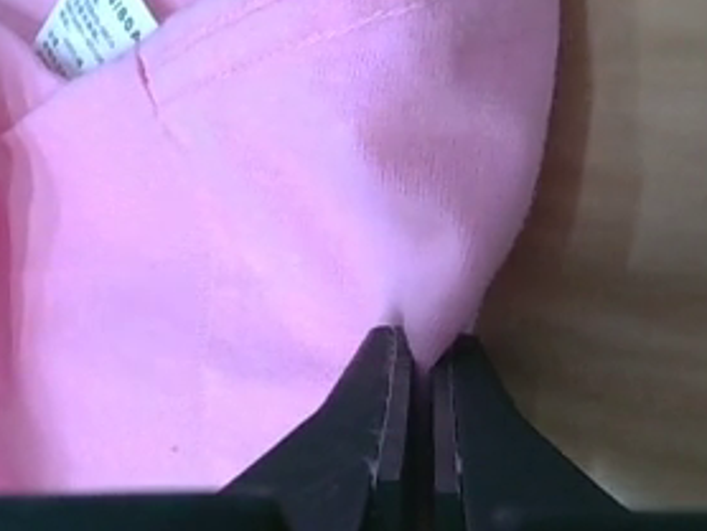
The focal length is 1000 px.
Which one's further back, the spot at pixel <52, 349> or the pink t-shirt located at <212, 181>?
I'd go with the spot at pixel <52, 349>.
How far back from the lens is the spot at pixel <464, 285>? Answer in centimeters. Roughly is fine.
14 cm or so.
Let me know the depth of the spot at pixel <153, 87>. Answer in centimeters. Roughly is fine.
Looks like 18 cm.
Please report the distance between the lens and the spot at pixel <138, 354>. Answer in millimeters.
201 mm or so.
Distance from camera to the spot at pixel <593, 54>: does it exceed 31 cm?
no
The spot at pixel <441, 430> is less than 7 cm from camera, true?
no
